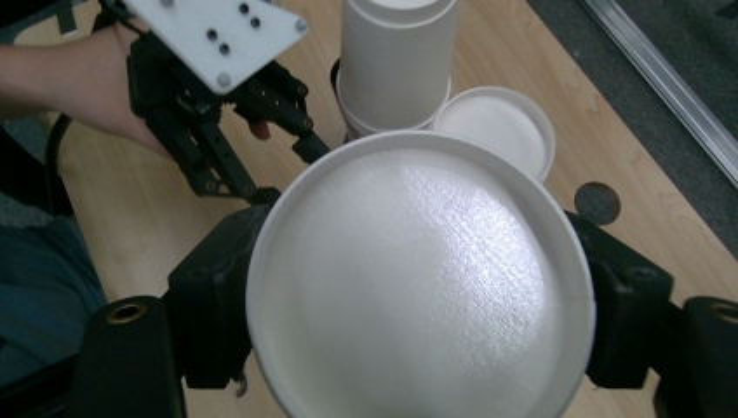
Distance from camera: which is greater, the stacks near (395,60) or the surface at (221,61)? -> The stacks near (395,60)
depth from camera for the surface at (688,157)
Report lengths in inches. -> Approx. 43.6 inches
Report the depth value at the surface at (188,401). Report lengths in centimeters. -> Approx. 37.2 centimeters
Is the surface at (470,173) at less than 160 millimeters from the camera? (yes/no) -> Yes
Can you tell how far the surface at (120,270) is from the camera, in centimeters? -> Approx. 40.6 centimeters
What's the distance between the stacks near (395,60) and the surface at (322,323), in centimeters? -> Approx. 18.3 centimeters
